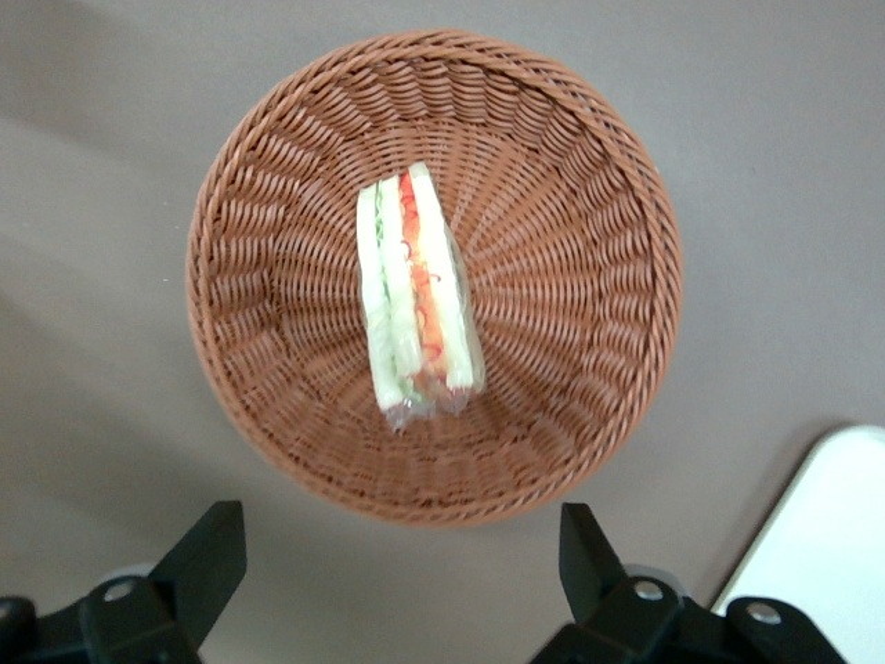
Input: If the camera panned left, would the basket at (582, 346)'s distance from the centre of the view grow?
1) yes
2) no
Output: 1)
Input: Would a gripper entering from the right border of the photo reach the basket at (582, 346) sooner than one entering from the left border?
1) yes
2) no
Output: 1)
